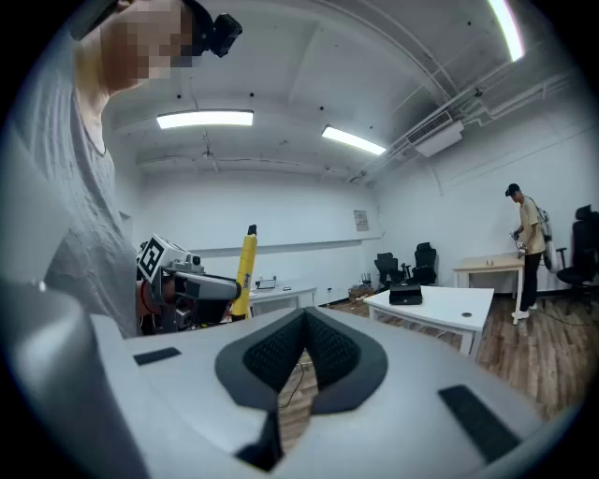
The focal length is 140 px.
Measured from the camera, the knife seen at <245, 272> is 19 cm away.
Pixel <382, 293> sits 122 cm from the camera.
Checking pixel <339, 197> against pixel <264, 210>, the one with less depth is pixel <264, 210>.
